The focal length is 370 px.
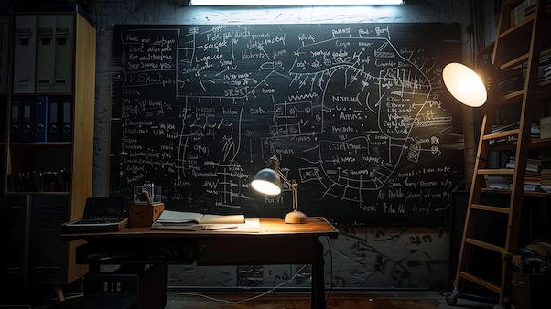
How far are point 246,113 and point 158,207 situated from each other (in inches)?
50.0

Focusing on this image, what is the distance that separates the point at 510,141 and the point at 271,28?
2.18 meters

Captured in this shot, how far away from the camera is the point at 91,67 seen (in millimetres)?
3294

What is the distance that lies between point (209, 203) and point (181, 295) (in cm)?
82

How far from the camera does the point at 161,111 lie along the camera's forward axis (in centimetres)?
335

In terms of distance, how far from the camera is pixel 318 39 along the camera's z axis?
3375 millimetres

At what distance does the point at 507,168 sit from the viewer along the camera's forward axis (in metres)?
2.80

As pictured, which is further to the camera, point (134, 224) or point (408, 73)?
point (408, 73)

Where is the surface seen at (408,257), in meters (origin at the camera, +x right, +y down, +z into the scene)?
(1.20, 0.93, 3.31)

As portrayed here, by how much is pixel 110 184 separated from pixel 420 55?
3.05 meters

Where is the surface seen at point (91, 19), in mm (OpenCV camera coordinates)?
(-1650, -1213, 3326)

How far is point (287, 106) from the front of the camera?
3.34 metres

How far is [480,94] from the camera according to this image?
266 cm

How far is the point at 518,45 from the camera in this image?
302cm

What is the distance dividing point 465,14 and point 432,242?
84.0 inches

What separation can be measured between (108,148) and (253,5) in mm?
1866

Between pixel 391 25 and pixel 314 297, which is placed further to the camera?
pixel 391 25

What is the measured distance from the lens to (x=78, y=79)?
3.07 m

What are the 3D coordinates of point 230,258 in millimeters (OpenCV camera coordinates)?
(-260, 597, 2116)

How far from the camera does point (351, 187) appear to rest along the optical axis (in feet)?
10.9
